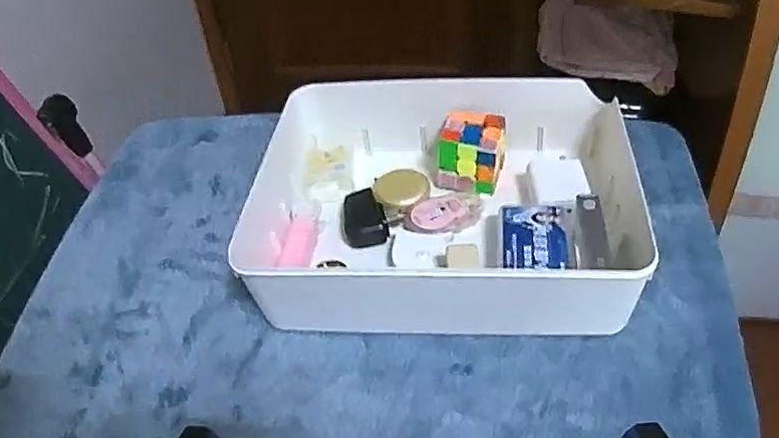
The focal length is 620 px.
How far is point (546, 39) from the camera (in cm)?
114.1
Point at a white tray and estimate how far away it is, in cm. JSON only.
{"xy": [391, 123], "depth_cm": 60.5}
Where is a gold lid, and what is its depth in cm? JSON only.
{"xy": [402, 187], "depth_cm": 57.7}
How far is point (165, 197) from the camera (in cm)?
62.1
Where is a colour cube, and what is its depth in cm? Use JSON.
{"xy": [474, 137], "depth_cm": 55.1}
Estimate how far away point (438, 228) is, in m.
0.54
